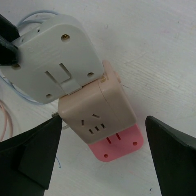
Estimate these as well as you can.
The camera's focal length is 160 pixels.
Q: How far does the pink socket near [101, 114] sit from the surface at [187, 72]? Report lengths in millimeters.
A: Looks like 130 mm.
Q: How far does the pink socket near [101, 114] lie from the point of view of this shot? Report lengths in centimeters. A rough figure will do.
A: About 14 cm from the camera.
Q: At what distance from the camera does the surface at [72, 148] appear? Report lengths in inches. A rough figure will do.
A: I'd say 9 in.
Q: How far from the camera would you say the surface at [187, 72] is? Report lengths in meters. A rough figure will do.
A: Around 0.19 m.
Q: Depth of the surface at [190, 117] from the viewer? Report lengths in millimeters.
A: About 195 mm.
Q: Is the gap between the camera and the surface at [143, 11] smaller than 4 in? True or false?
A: False
